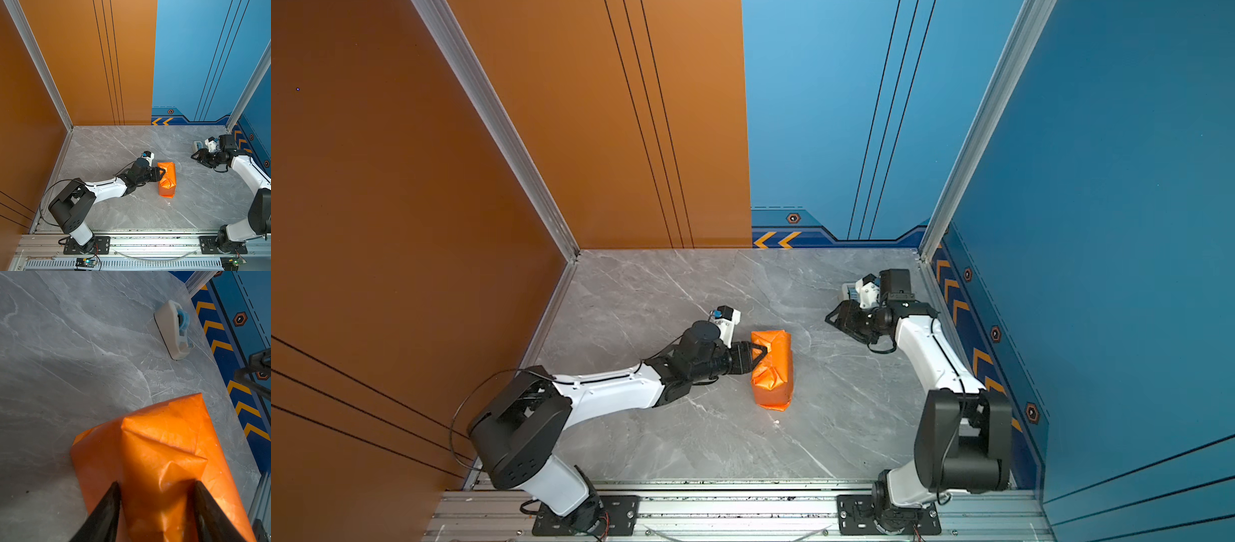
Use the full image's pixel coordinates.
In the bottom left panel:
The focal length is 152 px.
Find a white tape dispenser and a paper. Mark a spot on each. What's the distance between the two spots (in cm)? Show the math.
White tape dispenser: pixel (174, 330), depth: about 34.0 cm
Paper: pixel (156, 449), depth: about 8.0 cm
Offset in the image plane: about 18.1 cm
Depth offset = 34.0 - 8.0 = 26.0 cm
Straight-line distance = sqrt(offset in the image plane^2 + depth offset^2) = sqrt(18.1^2 + 26.0^2) = 31.7 cm
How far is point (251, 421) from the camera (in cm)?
56.6
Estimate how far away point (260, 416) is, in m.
0.546
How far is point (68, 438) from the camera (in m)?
0.171
